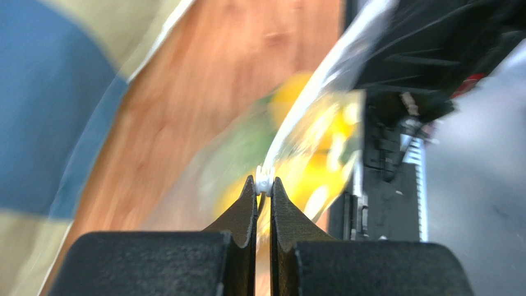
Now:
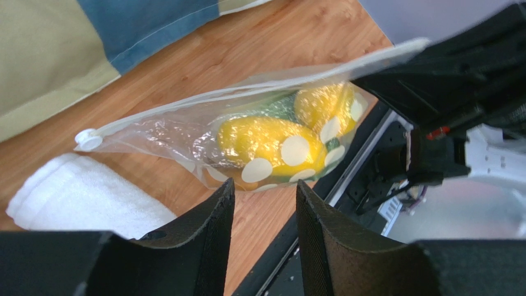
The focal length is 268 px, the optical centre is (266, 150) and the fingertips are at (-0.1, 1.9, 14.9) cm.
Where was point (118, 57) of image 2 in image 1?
[53, 208]
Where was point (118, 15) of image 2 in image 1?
[20, 173]
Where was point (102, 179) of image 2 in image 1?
out of view
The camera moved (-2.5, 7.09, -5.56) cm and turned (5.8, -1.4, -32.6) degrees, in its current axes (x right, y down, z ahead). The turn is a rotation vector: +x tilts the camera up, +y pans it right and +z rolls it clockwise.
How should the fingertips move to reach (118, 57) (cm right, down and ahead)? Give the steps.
In image 1: (53, 208)
Lens distortion: small
With the camera's turn undone = (53, 208) rotated by (-5.8, 1.4, 32.6) degrees = (57, 112)
Parallax in x = 57 - 118 = -61 px
Pixels from centre = 57 - 266 = -209 px
Depth = (focal length * move right - pixels from centre * move ahead) / parallax = (268 * (-2.5) - (-209) * (-5.56)) / (-61) = (-670 - 1162.04) / (-61) = -1832.04 / (-61) = 30.0 cm
Right of the camera ≈ -16.8 cm
Down from the camera ≈ -10.5 cm
Offset = (right, down, depth) - fingertips = (-16.8, -10.5, 30.0) - (-0.1, 1.9, 14.9) = (-16.7, -12.4, 15.1) cm
If I closed now, would that point be between the fingertips? no
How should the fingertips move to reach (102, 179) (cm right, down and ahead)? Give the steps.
In image 1: out of view, so can't triangulate
Depth by eye ≈ 28.2 cm
Right of the camera ≈ -17.5 cm
Down from the camera ≈ 3.1 cm
Offset = (right, down, depth) - fingertips = (-17.5, 3.1, 28.2) - (-0.1, 1.9, 14.9) = (-17.4, 1.2, 13.3) cm
If I closed now, would that point be between the fingertips? no
